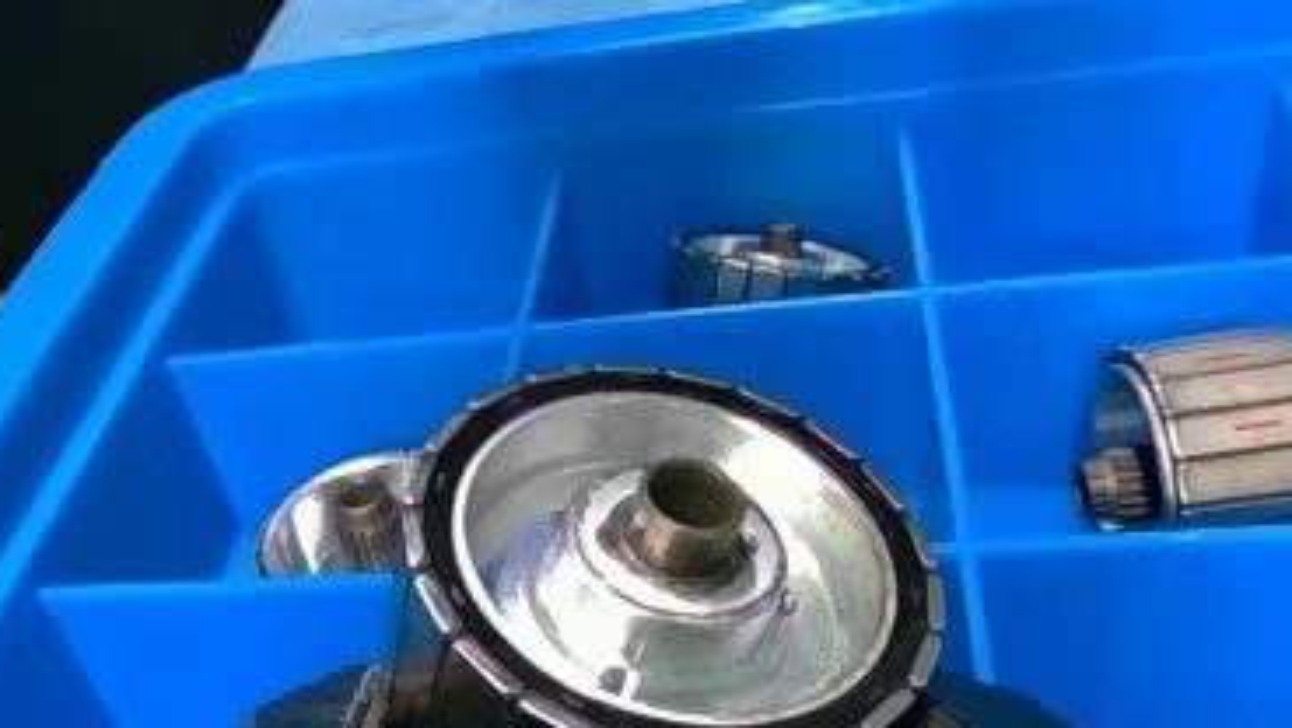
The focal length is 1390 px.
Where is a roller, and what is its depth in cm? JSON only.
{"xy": [663, 642], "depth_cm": 8.6}
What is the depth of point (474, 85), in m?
0.200
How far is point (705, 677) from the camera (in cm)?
8.5
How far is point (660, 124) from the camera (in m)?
0.198
